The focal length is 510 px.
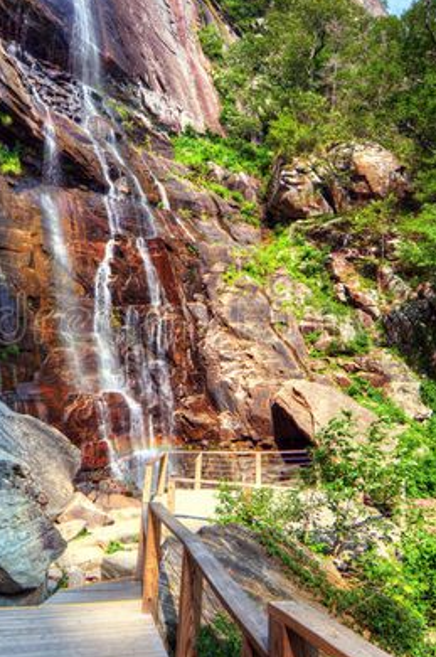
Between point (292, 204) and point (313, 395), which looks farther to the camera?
point (292, 204)

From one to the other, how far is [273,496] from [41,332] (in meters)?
6.66

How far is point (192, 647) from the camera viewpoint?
285 cm

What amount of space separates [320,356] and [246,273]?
3800mm

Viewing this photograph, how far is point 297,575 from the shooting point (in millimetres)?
6086

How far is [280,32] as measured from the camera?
26142mm

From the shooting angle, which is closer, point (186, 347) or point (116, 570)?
point (116, 570)

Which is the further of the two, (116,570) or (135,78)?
(135,78)

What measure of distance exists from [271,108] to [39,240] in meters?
17.6

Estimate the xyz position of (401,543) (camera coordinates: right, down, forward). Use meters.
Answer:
(2.53, 2.96, 7.32)

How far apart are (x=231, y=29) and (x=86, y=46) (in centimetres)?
1911

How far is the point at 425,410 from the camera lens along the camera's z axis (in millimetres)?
14838

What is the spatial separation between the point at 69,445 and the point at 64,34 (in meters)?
15.2

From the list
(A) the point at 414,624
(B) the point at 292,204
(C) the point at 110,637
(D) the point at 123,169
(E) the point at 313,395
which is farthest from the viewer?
(B) the point at 292,204

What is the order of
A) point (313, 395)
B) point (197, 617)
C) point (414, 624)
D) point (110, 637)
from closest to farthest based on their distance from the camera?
point (197, 617)
point (110, 637)
point (414, 624)
point (313, 395)

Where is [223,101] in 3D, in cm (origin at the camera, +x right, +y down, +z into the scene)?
(24, -1262, 2773)

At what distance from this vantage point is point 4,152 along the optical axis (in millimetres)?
12924

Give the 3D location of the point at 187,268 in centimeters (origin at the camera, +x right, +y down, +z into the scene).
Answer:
(-99, -194, 1607)

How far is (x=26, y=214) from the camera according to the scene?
12.8 metres

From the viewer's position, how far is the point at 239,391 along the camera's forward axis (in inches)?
559

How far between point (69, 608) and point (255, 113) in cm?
2661

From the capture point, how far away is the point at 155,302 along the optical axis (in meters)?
14.6

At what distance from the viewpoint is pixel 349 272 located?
18.7m
